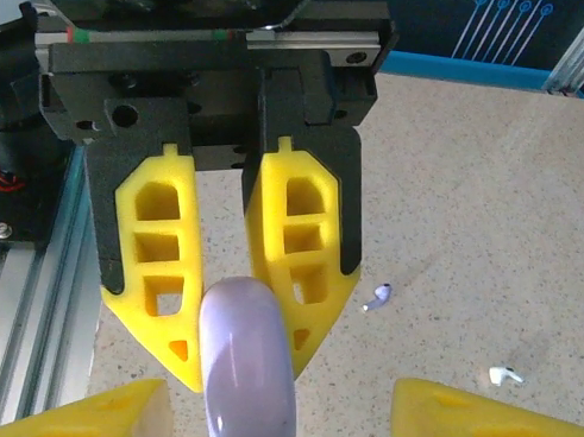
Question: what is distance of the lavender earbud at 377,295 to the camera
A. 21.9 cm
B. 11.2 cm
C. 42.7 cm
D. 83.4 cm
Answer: C

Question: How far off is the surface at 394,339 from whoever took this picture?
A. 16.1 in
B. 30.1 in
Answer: A

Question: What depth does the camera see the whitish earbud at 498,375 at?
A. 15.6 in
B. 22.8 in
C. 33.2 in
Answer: A

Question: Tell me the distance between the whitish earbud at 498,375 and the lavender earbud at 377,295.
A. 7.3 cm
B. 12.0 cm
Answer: B

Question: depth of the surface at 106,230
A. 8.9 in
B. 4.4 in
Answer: B

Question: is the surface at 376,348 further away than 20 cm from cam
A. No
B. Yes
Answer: B

